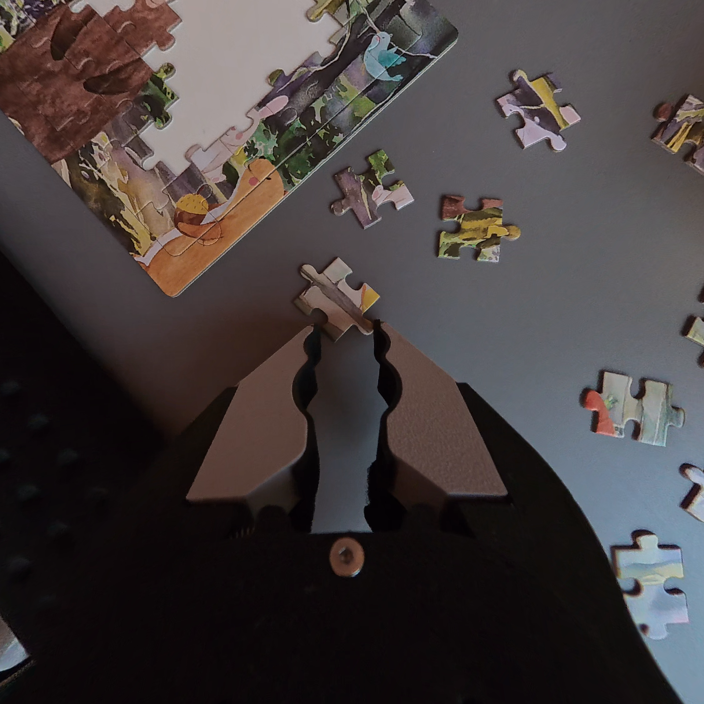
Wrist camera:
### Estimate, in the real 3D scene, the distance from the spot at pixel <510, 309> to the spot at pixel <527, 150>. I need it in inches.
Around 3.4 inches.

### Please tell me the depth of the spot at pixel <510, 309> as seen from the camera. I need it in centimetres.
Around 15.4 centimetres.

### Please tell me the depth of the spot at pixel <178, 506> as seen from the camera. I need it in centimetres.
Around 6.2 centimetres.

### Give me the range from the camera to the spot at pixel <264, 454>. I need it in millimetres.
Around 72 millimetres.

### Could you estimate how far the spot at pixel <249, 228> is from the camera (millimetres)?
Around 160 millimetres.

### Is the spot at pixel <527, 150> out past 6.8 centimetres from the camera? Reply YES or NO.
YES.

